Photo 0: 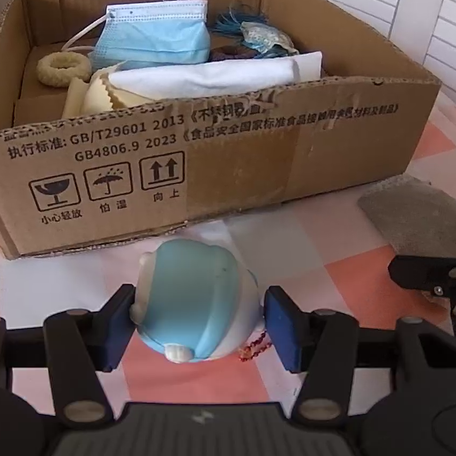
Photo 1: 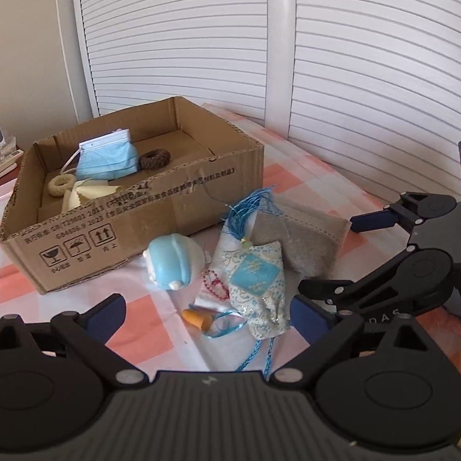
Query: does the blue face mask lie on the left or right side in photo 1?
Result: left
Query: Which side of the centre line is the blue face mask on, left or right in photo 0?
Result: left
